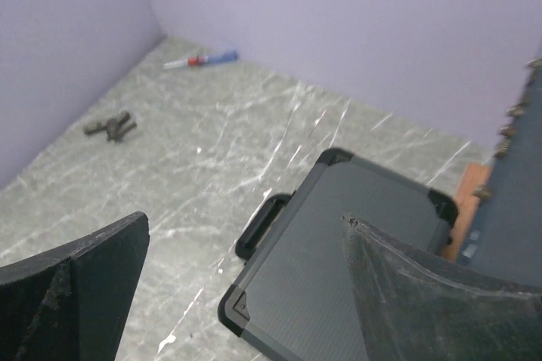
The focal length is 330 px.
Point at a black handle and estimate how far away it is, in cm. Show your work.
Position in the image: (274, 204)
Opposite edges: (239, 256), (281, 193)
Span in pixels = sqrt((281 - 239)**2 + (256 - 193)**2) = 76 px
True span ~ 13.2 cm
Distance from the camera = focal length * true span / span in pixels = 330 * 13.2 / 76 = 57.3 cm
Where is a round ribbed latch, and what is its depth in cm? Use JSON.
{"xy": [504, 145], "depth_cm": 25.9}
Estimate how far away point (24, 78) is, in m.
0.667
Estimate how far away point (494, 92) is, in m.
0.521
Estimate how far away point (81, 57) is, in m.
0.750
